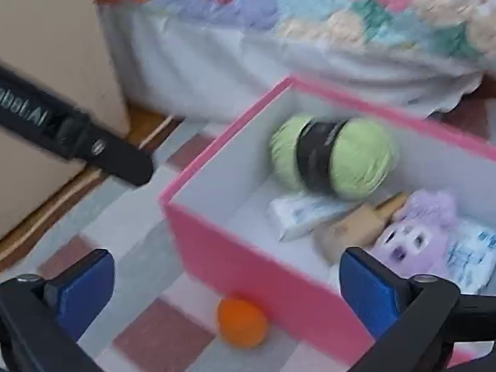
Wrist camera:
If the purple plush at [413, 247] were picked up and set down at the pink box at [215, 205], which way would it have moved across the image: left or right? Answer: Left.
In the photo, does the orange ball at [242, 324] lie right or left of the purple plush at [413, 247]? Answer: Left.
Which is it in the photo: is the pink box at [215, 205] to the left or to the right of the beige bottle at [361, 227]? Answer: Left.
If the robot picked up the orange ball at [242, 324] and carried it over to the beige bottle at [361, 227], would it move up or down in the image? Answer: Up.
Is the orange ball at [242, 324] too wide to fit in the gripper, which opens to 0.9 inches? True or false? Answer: True.
